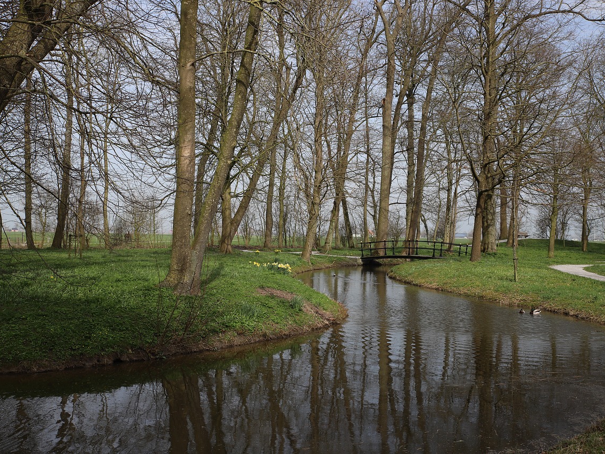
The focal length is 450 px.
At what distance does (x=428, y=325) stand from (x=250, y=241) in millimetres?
29166

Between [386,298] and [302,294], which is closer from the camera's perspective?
[302,294]

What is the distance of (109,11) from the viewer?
19.6ft

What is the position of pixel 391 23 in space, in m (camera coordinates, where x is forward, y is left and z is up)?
(25.34, -5.00, 11.39)

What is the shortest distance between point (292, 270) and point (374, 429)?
47.0 ft

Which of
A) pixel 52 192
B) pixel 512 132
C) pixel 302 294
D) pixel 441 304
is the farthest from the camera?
pixel 512 132

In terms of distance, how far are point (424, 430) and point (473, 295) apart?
1097 cm

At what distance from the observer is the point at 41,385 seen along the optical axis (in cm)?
597

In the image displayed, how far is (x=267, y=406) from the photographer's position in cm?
561

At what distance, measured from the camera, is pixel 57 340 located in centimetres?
673

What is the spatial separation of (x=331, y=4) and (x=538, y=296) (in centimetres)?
1128

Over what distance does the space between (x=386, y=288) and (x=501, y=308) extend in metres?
4.65

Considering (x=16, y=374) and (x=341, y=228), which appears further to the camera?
(x=341, y=228)

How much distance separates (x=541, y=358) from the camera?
26.4 ft

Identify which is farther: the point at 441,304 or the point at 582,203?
the point at 582,203

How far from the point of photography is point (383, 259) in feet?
90.6

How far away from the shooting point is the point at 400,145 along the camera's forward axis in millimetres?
32310

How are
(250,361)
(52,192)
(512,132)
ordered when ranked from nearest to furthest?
1. (52,192)
2. (250,361)
3. (512,132)

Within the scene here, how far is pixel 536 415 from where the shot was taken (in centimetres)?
550

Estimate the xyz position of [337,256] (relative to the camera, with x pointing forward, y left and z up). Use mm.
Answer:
(28802, -2200, -1902)

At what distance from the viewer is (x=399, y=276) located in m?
20.1

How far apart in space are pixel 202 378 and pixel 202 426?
5.27 feet

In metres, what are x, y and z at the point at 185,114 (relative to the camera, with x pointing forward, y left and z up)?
(8.68, 2.26, 2.19)
